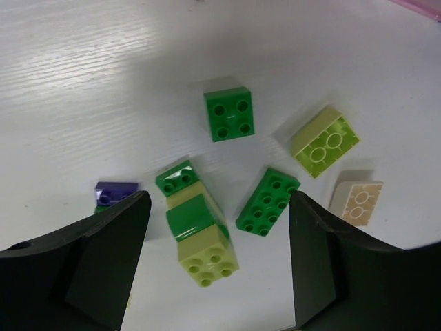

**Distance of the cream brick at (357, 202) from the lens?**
24.1 cm

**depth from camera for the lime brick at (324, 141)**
20.6 cm

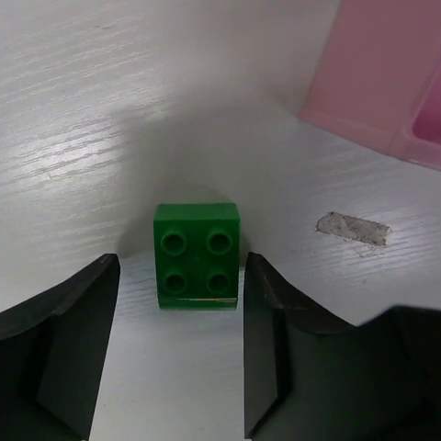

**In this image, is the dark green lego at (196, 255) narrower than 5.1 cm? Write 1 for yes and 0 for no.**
1

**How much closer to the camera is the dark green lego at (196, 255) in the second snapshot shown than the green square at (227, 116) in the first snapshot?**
4.8 cm

